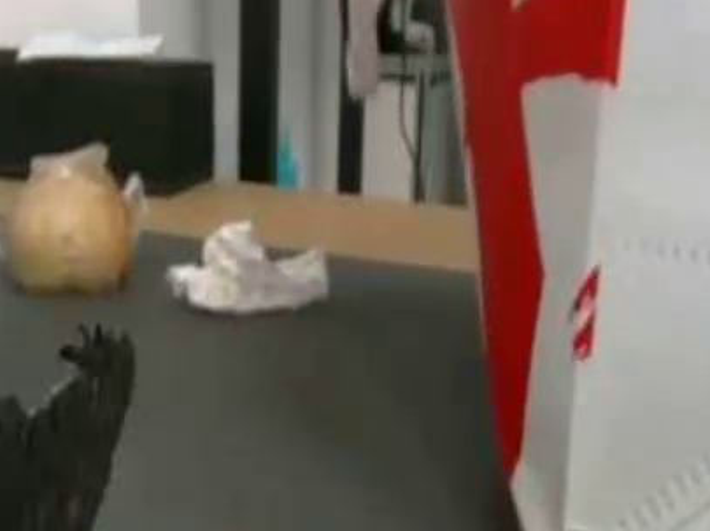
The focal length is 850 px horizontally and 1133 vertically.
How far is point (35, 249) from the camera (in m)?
0.534
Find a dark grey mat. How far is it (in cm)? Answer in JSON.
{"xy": [281, 416], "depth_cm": 40.8}
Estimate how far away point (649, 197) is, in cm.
25.7
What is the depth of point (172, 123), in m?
0.840
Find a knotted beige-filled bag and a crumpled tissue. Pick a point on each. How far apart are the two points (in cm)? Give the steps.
Knotted beige-filled bag: pixel (71, 228), depth ~ 53.6 cm
Crumpled tissue: pixel (249, 270), depth ~ 53.3 cm
Offset in the image plane ~ 11.6 cm
Depth offset = 53.6 - 53.3 = 0.3 cm
Distance = sqrt(offset in the image plane**2 + depth offset**2) = sqrt(11.6**2 + 0.3**2) = 11.6 cm
